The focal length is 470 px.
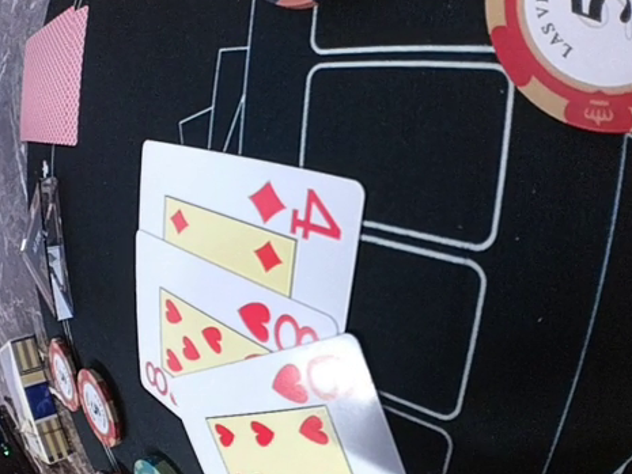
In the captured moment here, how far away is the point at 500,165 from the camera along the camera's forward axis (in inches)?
2.93

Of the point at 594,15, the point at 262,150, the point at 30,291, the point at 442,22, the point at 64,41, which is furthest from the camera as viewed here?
the point at 30,291

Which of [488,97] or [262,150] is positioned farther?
[262,150]

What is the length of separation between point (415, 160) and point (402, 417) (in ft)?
0.175

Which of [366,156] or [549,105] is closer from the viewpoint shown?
[549,105]

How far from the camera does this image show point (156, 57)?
137 mm

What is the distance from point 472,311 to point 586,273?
0.022m

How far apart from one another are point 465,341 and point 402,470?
0.119 feet

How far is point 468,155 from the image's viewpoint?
0.078 meters

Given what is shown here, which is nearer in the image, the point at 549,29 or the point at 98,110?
the point at 549,29

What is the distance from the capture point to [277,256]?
11.1 centimetres

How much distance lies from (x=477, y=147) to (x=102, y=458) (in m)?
0.250

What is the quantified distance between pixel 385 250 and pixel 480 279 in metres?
0.020

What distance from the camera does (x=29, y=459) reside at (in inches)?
16.78

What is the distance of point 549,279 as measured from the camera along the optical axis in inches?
2.79

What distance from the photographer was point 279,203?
0.355ft

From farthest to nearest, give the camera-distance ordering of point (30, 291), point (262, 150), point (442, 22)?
point (30, 291), point (262, 150), point (442, 22)

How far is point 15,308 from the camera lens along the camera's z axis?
316 millimetres

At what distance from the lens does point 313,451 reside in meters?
0.112

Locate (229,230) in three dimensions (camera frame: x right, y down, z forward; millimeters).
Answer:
(-23, -2, 121)

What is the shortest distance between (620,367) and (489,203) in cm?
3.6

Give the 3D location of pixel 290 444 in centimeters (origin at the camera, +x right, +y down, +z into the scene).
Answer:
(-0.7, 5.6, 11.7)

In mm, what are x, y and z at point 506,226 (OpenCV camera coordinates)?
(32, -2, 75)
